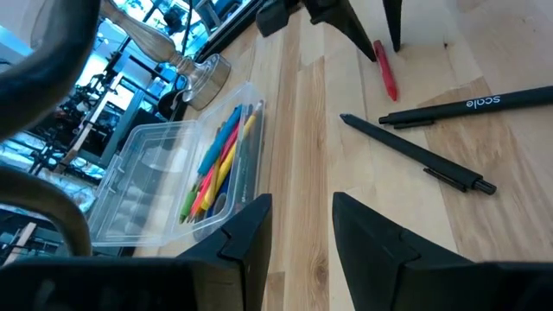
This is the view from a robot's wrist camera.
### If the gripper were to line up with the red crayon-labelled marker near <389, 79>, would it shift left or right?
Right

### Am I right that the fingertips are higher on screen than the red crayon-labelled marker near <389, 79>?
Nope

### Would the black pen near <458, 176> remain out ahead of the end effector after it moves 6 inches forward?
Nope

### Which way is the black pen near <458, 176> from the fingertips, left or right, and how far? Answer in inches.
3.9 inches to the right

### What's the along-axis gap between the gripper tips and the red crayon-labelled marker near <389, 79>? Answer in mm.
162 millimetres

